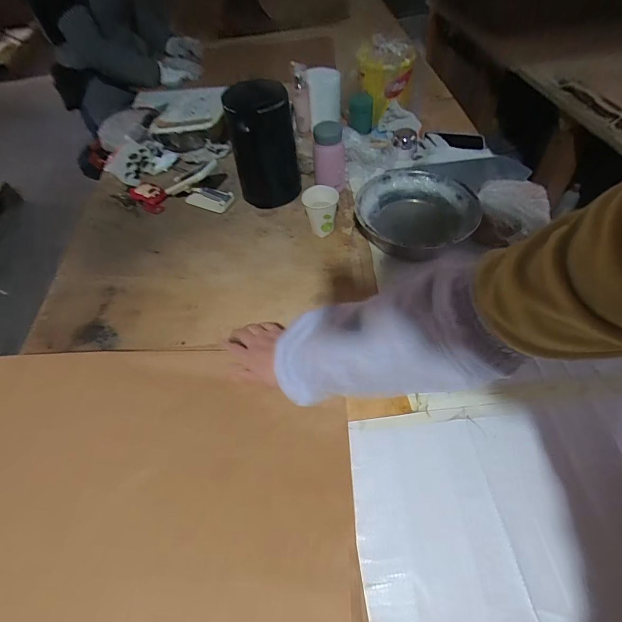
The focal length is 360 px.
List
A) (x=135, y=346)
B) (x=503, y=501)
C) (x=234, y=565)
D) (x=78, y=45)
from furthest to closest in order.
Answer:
(x=78, y=45)
(x=135, y=346)
(x=503, y=501)
(x=234, y=565)

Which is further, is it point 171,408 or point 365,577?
point 171,408

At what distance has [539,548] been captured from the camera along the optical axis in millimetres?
427

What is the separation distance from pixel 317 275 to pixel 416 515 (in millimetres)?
428

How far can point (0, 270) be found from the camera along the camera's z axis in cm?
169.1

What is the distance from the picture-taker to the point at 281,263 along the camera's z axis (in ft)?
2.407

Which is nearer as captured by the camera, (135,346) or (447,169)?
(135,346)

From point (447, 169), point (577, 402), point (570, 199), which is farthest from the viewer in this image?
point (570, 199)

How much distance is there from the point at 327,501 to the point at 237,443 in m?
0.139

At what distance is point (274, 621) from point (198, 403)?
272mm

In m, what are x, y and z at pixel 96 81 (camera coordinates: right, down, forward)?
(-0.751, -0.802, 1.262)

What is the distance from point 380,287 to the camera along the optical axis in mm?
684

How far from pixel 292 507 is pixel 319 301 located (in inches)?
13.72

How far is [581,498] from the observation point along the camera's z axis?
0.448 m

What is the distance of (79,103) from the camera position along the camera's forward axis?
1.366 metres

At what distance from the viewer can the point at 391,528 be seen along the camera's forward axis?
448mm

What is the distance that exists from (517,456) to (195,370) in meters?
0.465

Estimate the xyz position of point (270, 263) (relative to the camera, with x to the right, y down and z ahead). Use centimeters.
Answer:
(-8.3, -9.7, 73.6)

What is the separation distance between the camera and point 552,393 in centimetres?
51.8

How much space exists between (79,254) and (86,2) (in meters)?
0.967

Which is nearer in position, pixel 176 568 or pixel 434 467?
pixel 176 568

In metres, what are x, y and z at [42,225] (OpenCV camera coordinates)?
(-1.230, -0.390, 1.650)

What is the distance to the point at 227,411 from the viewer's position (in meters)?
0.510
